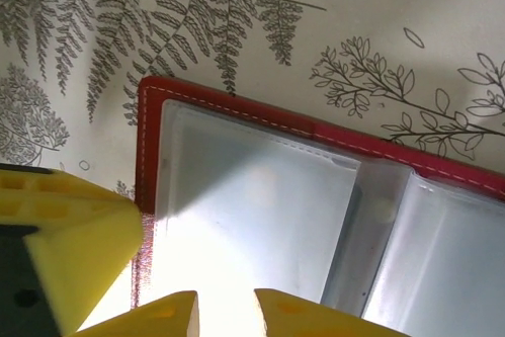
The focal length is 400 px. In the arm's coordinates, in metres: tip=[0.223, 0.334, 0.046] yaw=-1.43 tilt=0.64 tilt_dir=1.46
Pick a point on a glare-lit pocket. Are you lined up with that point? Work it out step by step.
Glare-lit pocket: at (249, 199)
Going straight down, the gripper lands at: (284, 254)
Error right in the image ~ -0.012 m
Error up in the image ~ 0.015 m
Image right, in the arm's axes = (cos(yaw), sin(yaw)) = (cos(-1.43), sin(-1.43)) = (0.140, -0.990)
Image up, in the arm's axes = (-sin(yaw), cos(yaw)) = (0.990, 0.140)
Move = error right * image right + error up * image up = -0.012 * (0.140, -0.990) + 0.015 * (0.990, 0.140) = (0.013, 0.014) m
Target = tip + move = (0.223, 0.334) + (0.013, 0.014) = (0.236, 0.348) m
Distance to move = sqrt(0.013**2 + 0.014**2) = 0.019 m
Lined up (within 0.02 m)? 0.019 < 0.02, so yes
